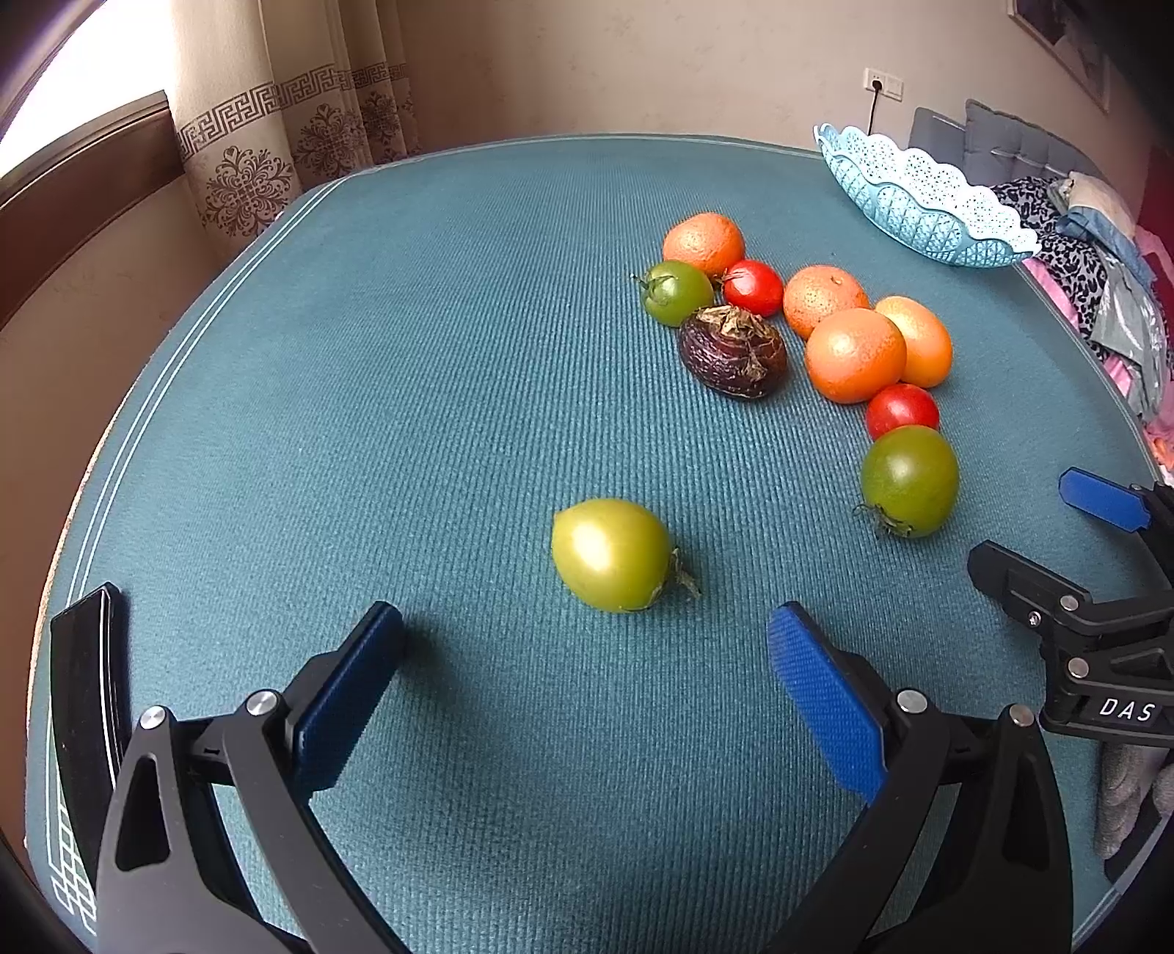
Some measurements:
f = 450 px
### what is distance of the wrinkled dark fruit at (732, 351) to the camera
The depth at the wrinkled dark fruit at (732, 351) is 14.3cm.

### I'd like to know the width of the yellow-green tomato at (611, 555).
A gripper closing on the yellow-green tomato at (611, 555) needs an opening of about 2.9cm.

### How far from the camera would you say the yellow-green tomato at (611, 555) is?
From where the picture was taken, the yellow-green tomato at (611, 555) is about 10.0cm away.

